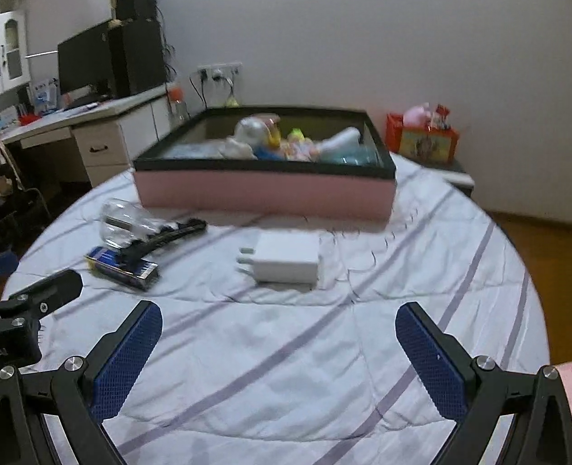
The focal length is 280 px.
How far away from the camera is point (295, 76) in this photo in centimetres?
119.4

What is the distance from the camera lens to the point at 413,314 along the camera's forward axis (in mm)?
96

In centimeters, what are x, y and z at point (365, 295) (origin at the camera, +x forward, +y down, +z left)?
(19.3, 4.6, -5.8)

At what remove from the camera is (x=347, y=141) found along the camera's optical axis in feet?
1.003

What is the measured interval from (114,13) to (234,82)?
28.69 inches

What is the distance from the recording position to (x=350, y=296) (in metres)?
0.194

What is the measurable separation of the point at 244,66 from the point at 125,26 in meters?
0.623

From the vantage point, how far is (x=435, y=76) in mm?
1068

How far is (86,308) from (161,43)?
143.7 cm

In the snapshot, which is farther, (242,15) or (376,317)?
(242,15)

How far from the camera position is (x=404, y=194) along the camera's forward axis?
0.305 metres

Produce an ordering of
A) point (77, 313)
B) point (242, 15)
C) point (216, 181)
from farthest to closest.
point (242, 15), point (216, 181), point (77, 313)

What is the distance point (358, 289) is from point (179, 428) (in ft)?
0.498

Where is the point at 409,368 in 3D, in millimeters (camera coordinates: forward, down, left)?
(144, 83, -75)

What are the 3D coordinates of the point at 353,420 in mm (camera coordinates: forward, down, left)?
(122, 101, -37)

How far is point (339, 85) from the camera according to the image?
1.190 m

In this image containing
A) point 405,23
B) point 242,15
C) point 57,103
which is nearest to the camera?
point 405,23

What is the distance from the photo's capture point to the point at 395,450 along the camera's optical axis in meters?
0.104

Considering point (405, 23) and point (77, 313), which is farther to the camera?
point (405, 23)

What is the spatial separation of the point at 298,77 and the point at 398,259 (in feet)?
4.055

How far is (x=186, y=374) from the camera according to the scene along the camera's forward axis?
0.145 meters

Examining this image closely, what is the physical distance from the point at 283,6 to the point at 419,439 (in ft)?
4.742

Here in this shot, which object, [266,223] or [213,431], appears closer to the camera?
[213,431]
